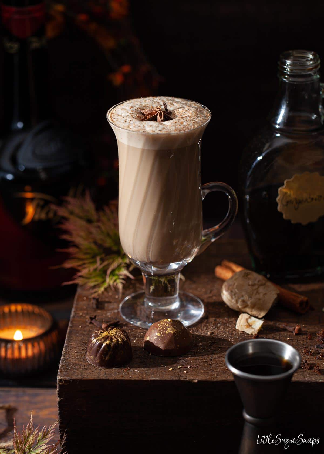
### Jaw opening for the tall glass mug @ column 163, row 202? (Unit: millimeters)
78 mm

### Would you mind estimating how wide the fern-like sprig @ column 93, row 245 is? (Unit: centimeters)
5.1 cm

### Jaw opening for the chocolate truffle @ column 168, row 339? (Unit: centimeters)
3.2 cm

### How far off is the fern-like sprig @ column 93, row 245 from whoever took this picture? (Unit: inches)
27.8 in

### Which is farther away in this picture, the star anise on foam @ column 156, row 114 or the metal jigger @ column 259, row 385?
the star anise on foam

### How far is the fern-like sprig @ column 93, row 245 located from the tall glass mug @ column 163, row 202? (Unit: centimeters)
13.1 cm

